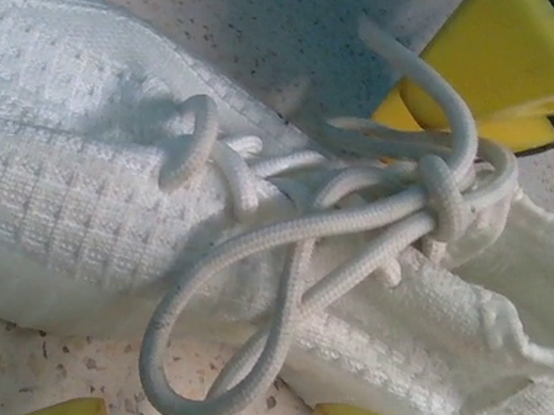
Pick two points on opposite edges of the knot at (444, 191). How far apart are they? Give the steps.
Real size ≈ 1.8 cm
Edges: (437, 155), (453, 238)
Apparent size = √((453 - 437)² + (238 - 155)²) = 85 px
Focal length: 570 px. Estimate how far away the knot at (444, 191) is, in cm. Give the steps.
Distance from the camera = focal length · real size / apparent size = 570 · 1.8 / 85 = 12.1 cm
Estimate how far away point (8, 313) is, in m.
0.124
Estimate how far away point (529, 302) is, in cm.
14.8
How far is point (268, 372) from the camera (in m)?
0.104
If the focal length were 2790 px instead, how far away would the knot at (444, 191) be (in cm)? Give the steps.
Distance from the camera = focal length · real size / apparent size = 2790 · 1.8 / 85 = 59.1 cm
